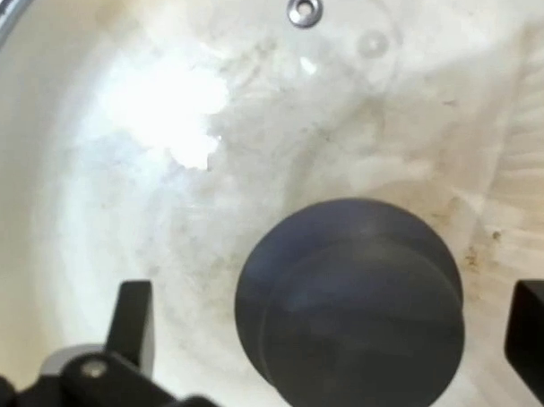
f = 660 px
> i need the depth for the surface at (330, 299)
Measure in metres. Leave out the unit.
0.171
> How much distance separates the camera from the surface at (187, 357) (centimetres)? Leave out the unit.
29.9
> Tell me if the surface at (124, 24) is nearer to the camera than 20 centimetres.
No
